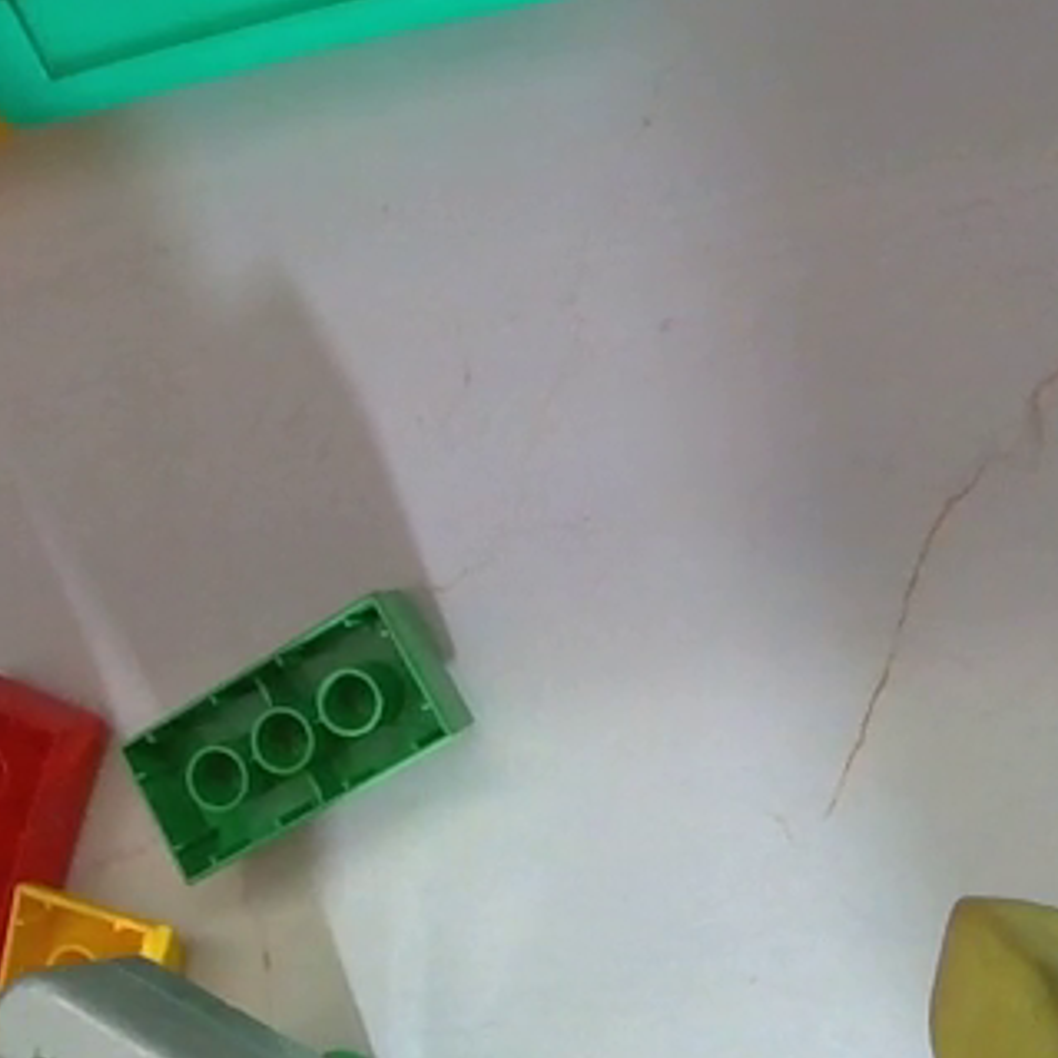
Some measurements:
In this gripper camera view, is the green lego @ [359, 694] narrow enough to fit between fingers that open to 2 centimetres?
A. Yes
B. No
Answer:
B
Which way should someone move the green lego @ [359, 694] so it appears centred left-to-right in the photo, with the camera unchanged?
A. right
B. left
Answer:
A
